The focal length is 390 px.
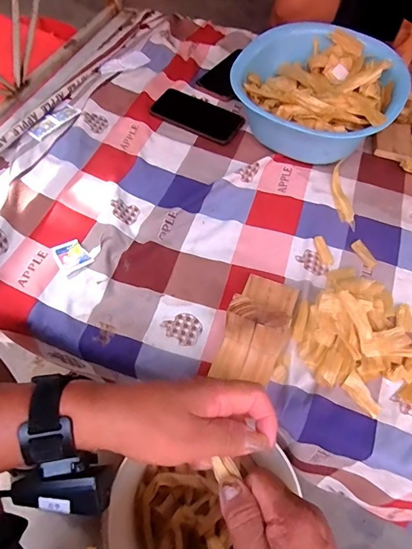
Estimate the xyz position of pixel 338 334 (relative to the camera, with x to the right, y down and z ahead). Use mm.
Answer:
(166, 75, 482)

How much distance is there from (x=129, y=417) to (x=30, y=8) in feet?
2.43

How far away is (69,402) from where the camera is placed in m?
0.29

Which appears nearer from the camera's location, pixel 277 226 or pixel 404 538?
pixel 277 226

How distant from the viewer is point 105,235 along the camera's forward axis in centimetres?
55.8

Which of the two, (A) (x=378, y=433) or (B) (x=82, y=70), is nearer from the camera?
(A) (x=378, y=433)

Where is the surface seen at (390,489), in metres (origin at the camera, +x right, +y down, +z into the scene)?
(0.233, 0.271, 0.488)

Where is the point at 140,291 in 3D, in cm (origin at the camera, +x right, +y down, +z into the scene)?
(-8.8, 2.3, 52.0)

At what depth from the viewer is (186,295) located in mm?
527

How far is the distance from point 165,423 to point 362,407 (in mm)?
269

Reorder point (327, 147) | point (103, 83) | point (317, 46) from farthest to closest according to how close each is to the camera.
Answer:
point (103, 83)
point (317, 46)
point (327, 147)

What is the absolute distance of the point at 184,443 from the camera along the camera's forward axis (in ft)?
0.91

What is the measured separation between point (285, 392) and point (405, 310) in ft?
0.65

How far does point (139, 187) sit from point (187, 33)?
45.7cm

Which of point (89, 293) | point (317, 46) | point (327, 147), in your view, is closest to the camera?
point (89, 293)

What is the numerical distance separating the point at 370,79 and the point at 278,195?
225mm

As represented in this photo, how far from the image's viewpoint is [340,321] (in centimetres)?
48.2

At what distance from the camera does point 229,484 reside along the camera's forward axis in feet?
0.94

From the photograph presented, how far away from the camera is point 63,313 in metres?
0.50

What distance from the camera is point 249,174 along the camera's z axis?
0.62 meters

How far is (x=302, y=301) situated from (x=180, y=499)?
0.39 metres

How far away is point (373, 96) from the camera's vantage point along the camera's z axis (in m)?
0.59

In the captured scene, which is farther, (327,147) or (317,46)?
(317,46)
